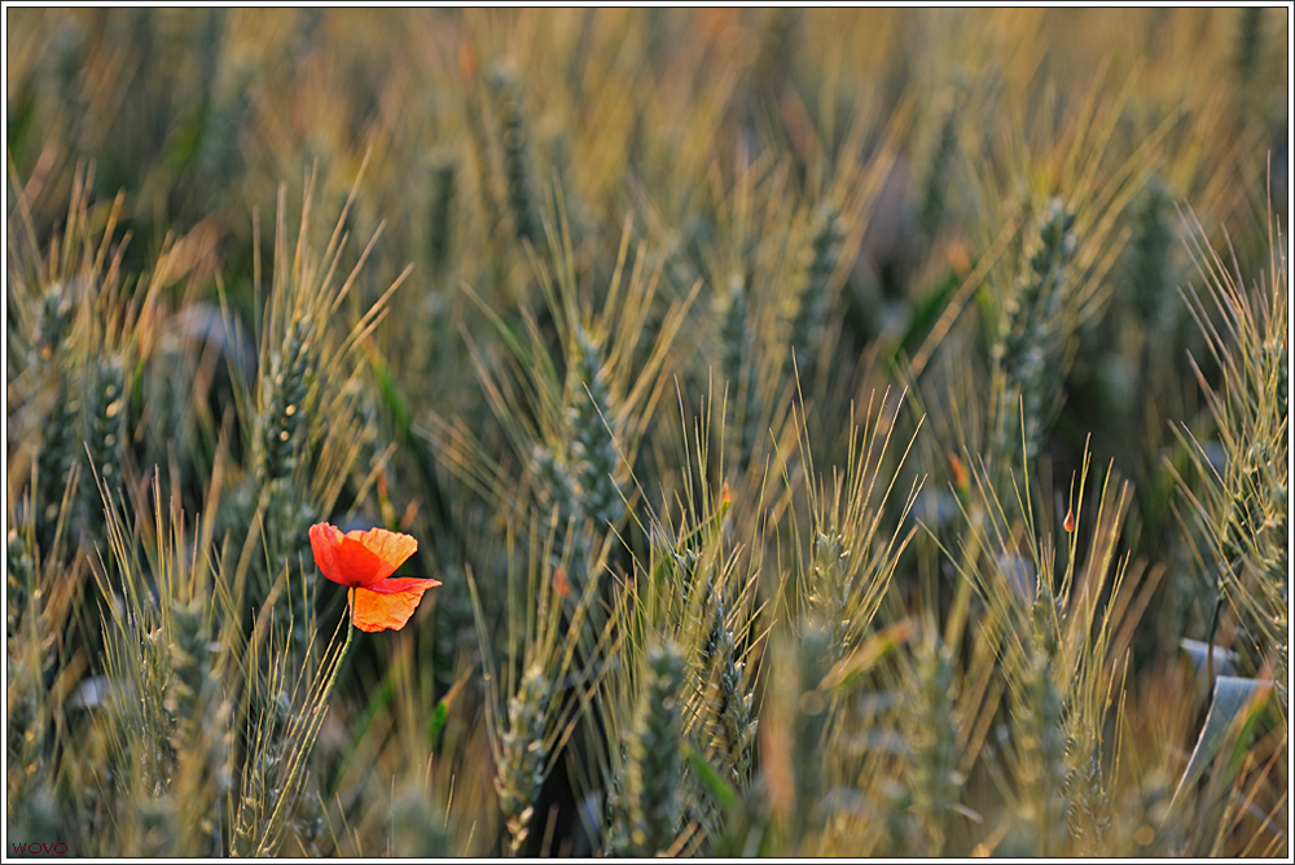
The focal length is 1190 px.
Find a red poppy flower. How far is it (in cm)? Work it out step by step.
Position in the image: (371, 574)
Endpoints: (320, 523), (412, 614)
Size in the image = √((412 - 320)² + (614 - 523)²) = 129 px
Real size ≈ 3.6 cm
Depth = focal length · real size / size in the image = 1190 · 3.6 / 129 = 33.2 cm
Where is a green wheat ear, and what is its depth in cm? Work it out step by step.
Position in the image: (1035, 337)
Endpoints: (1014, 451), (1058, 200)
Size in the image = √((1058 - 1014)² + (451 - 200)²) = 255 px
Real size ≈ 9.3 cm
Depth = focal length · real size / size in the image = 1190 · 9.3 / 255 = 43.4 cm
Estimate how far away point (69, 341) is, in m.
0.409
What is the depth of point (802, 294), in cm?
46.9
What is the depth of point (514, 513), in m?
0.450
